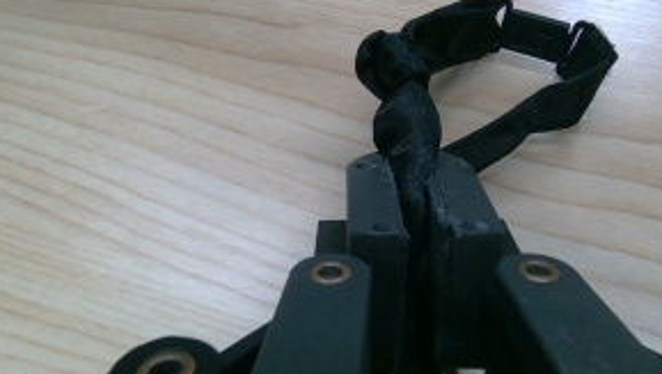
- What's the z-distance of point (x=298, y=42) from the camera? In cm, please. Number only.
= 15.1
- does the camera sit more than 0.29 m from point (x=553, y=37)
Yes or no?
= No.
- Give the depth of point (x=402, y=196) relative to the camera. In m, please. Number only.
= 0.090
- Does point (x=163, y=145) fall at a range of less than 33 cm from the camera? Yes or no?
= Yes.
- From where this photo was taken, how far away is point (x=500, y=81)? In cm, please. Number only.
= 12.8
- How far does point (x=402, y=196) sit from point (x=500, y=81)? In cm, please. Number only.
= 5.8
